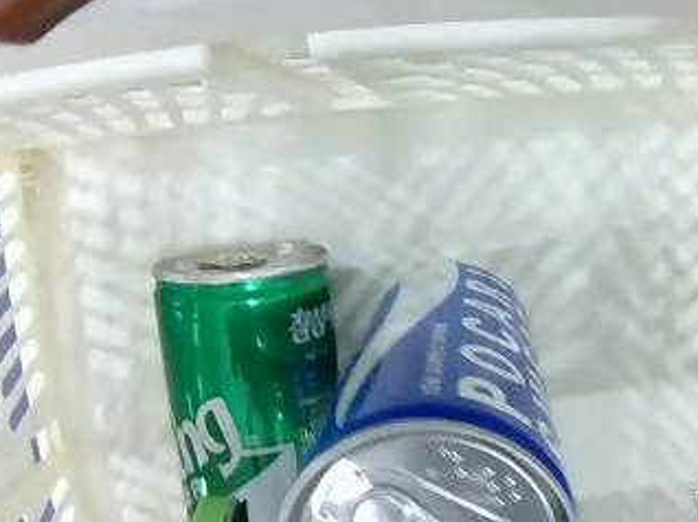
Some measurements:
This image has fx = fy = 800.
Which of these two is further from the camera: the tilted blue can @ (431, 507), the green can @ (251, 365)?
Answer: green can
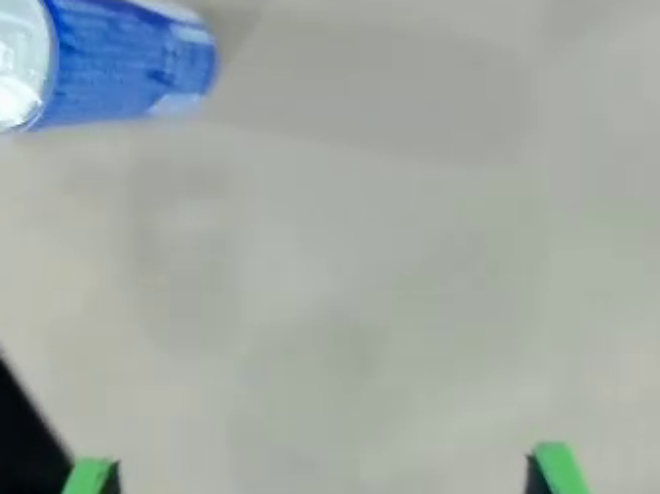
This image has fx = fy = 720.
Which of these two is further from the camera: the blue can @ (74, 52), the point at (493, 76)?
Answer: point at (493, 76)
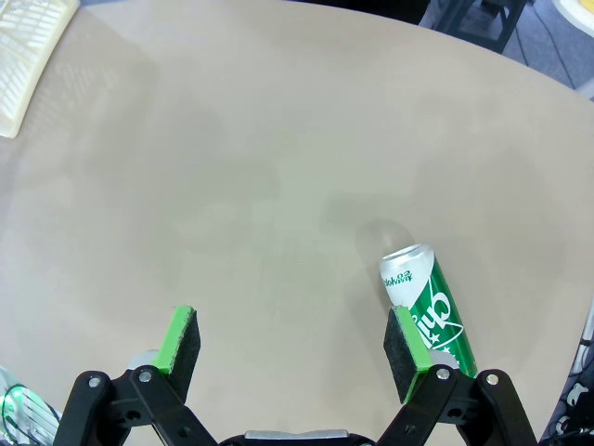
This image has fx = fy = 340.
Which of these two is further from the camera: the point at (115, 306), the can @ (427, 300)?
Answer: point at (115, 306)
